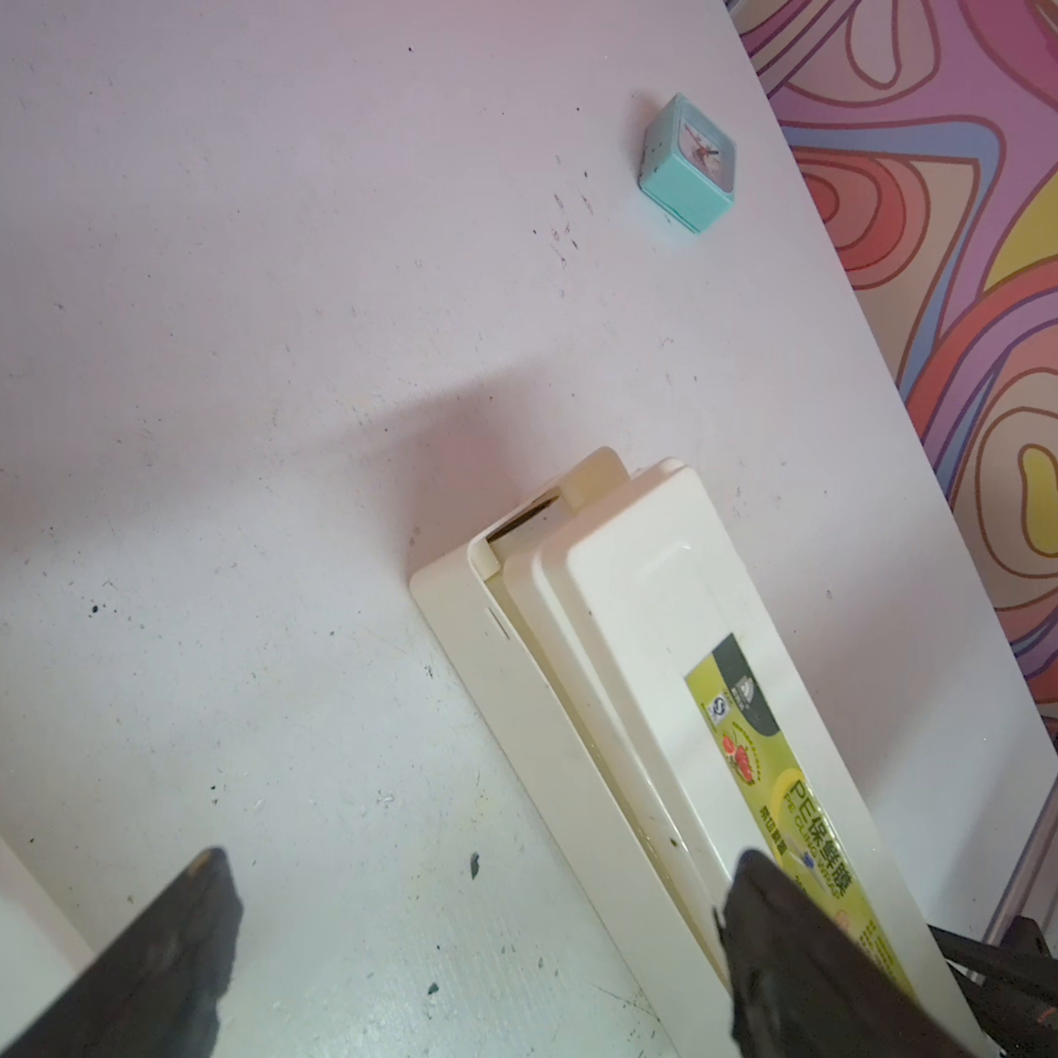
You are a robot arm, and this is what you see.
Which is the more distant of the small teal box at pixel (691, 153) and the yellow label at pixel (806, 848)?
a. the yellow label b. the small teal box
b
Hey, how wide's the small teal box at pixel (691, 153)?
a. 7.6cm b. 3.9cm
a
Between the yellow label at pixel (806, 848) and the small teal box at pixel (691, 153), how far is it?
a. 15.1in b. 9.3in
a
